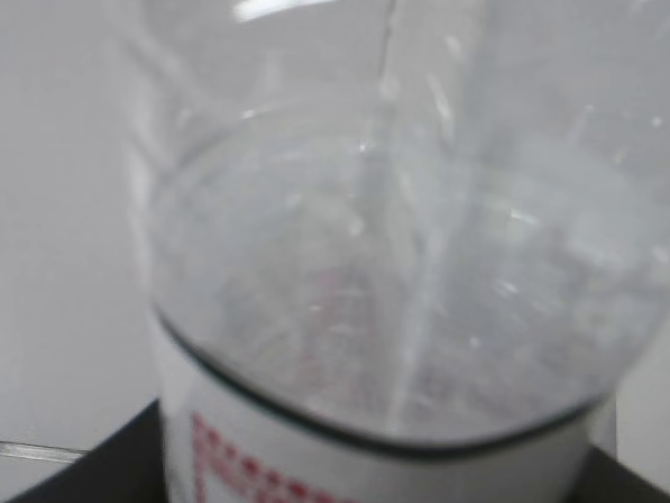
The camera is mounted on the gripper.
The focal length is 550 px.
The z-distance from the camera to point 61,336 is 321 mm.
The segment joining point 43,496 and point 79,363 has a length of 276 mm.
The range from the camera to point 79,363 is 321 mm.
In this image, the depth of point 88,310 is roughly 318 mm.
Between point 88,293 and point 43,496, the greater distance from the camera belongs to point 88,293.
